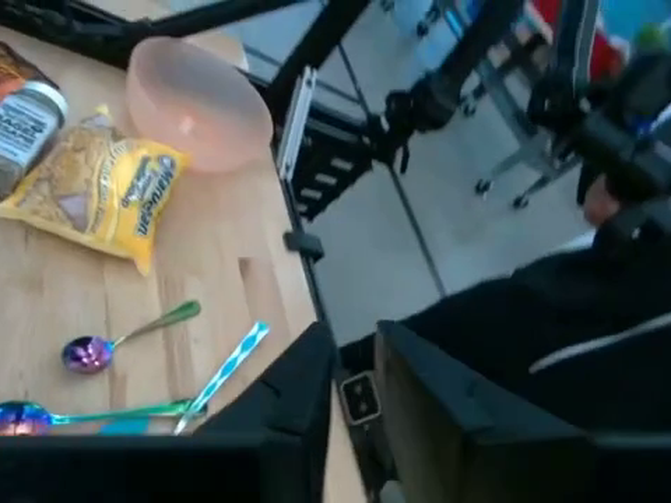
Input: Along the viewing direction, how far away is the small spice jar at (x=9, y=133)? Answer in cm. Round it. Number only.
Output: 34
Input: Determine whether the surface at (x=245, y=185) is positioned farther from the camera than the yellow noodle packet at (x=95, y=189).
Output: yes
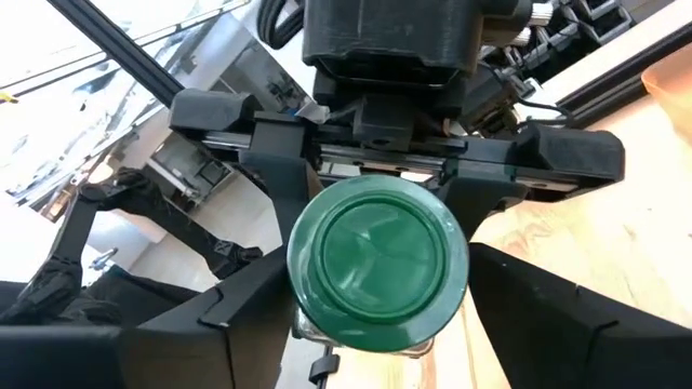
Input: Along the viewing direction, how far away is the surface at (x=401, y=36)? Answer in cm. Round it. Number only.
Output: 9
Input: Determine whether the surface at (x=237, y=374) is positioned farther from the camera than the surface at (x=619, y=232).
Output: no
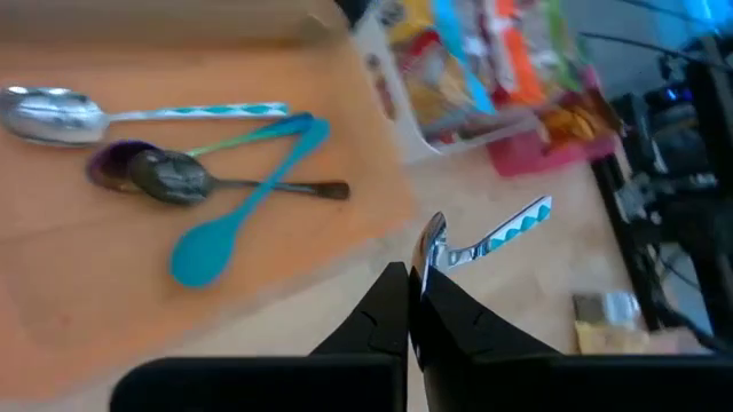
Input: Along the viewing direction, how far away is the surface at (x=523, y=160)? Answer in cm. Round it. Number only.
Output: 46
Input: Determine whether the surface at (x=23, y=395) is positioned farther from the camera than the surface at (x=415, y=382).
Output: no
